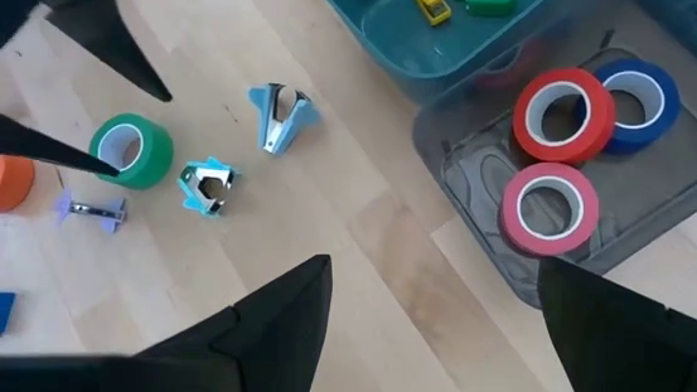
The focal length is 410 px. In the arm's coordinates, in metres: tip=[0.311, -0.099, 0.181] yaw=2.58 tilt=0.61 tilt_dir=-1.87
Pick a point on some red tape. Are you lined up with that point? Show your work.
Red tape: pixel (562, 113)
Where the gripper would land if it went straight down: (464, 289)
Error right in the picture: about 0.076 m
Error up in the picture: about 0.127 m
Picture right, in the arm's axes = (cos(yaw), sin(yaw)) = (cos(2.58), sin(2.58)) = (-0.846, 0.533)
Picture up, in the arm's axes = (-sin(yaw), cos(yaw)) = (-0.533, -0.846)
Move = error right * picture right + error up * picture up = 0.076 * (-0.846, 0.533) + 0.127 * (-0.533, -0.846) = (-0.132, -0.067) m
Goal = tip + move = (0.311, -0.099) + (-0.132, -0.067) = (0.179, -0.166) m
Length of the move = sqrt((-0.132)^2 + (-0.067)^2) = 0.148 m
Lined up (within 0.02 m)? 0.148 >= 0.02, so no
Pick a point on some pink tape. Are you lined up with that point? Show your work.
Pink tape: pixel (552, 206)
Where the gripper would land if it went straight down: (464, 289)
Error right in the picture: about 0.064 m
Error up in the picture: about 0.058 m
Picture right, in the arm's axes = (cos(yaw), sin(yaw)) = (cos(2.58), sin(2.58)) = (-0.846, 0.533)
Picture up, in the arm's axes = (-sin(yaw), cos(yaw)) = (-0.533, -0.846)
Move = error right * picture right + error up * picture up = 0.064 * (-0.846, 0.533) + 0.058 * (-0.533, -0.846) = (-0.085, -0.015) m
Goal = tip + move = (0.311, -0.099) + (-0.085, -0.015) = (0.226, -0.114) m
Length of the move = sqrt((-0.085)^2 + (-0.015)^2) = 0.086 m
Lined up (within 0.02 m)? 0.086 >= 0.02, so no
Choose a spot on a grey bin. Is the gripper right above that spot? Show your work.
Grey bin: pixel (685, 185)
Where the gripper would land if it went straight down: (464, 289)
Error right in the picture: about 0.155 m
Error up in the picture: about 0.069 m
Picture right, in the arm's axes = (cos(yaw), sin(yaw)) = (cos(2.58), sin(2.58)) = (-0.846, 0.533)
Picture up, in the arm's axes = (-sin(yaw), cos(yaw)) = (-0.533, -0.846)
Move = error right * picture right + error up * picture up = 0.155 * (-0.846, 0.533) + 0.069 * (-0.533, -0.846) = (-0.168, 0.024) m
Goal = tip + move = (0.311, -0.099) + (-0.168, 0.024) = (0.143, -0.075) m
Length of the move = sqrt((-0.168)^2 + 0.024^2) = 0.170 m
Lined up (within 0.02 m)? 0.170 >= 0.02, so no
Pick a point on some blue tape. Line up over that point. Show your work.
Blue tape: pixel (637, 98)
Where the gripper would land if it went straight down: (464, 289)
Error right in the picture: about 0.129 m
Error up in the picture: about 0.133 m
Picture right, in the arm's axes = (cos(yaw), sin(yaw)) = (cos(2.58), sin(2.58)) = (-0.846, 0.533)
Picture up, in the arm's axes = (-sin(yaw), cos(yaw)) = (-0.533, -0.846)
Move = error right * picture right + error up * picture up = 0.129 * (-0.846, 0.533) + 0.133 * (-0.533, -0.846) = (-0.180, -0.044) m
Goal = tip + move = (0.311, -0.099) + (-0.180, -0.044) = (0.131, -0.143) m
Length of the move = sqrt((-0.180)^2 + (-0.044)^2) = 0.185 m
Already lined up (within 0.02 m)? 0.185 >= 0.02, so no
